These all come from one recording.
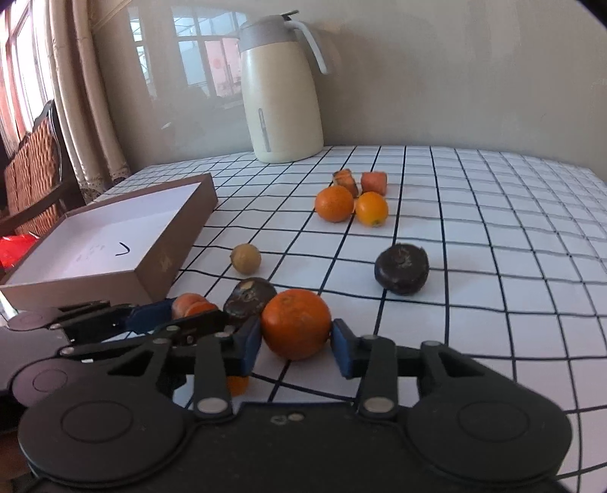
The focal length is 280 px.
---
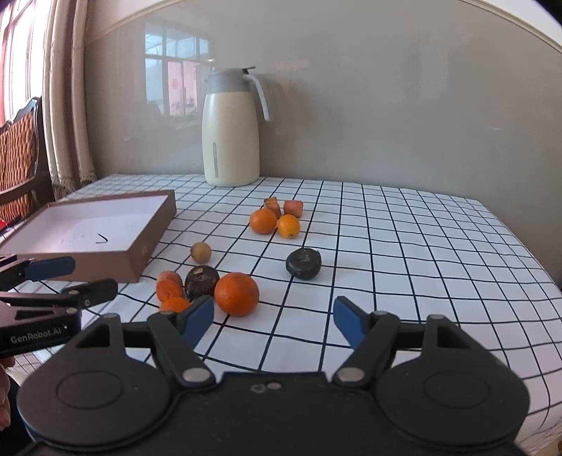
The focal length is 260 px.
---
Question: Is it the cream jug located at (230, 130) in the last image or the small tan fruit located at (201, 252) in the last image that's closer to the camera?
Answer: small tan fruit

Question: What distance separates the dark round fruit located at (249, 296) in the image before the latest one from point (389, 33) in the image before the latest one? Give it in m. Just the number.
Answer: 0.508

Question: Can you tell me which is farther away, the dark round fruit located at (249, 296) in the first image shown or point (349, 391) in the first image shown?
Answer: dark round fruit located at (249, 296) in the first image shown

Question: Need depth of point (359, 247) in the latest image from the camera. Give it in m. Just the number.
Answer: 0.358

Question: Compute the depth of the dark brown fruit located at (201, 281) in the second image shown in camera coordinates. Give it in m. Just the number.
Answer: 0.262

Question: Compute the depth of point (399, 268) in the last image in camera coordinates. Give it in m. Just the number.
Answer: 0.310

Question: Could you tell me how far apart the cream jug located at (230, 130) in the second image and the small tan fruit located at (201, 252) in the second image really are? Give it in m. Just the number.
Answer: 0.327

